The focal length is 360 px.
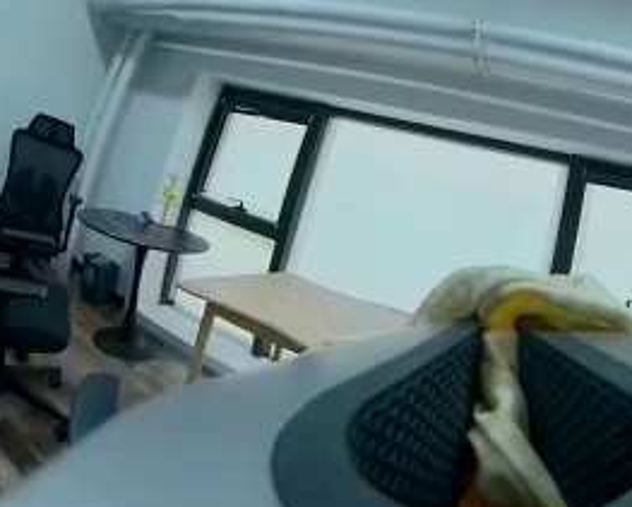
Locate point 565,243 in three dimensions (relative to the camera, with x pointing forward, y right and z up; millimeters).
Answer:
(1837, 1436, -14)

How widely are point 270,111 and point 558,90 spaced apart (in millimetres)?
2129

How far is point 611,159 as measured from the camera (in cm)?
157.3

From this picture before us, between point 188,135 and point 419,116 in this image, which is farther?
point 188,135

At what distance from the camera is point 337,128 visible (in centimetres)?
260.2

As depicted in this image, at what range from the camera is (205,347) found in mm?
1701

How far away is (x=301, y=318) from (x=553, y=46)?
1567 mm

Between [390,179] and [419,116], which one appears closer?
[419,116]

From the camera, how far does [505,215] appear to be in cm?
202.9

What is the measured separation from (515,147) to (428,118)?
1.948ft

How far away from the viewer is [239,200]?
299.9 centimetres

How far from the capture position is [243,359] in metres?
2.82

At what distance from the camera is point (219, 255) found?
307.2 centimetres

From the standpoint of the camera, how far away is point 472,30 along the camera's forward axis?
122.7 centimetres

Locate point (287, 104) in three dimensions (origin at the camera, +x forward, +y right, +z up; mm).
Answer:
(2769, -273, 1097)

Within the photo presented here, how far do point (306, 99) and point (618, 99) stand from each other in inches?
84.69

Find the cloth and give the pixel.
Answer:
(503,431)

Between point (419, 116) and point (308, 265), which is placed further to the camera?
point (308, 265)
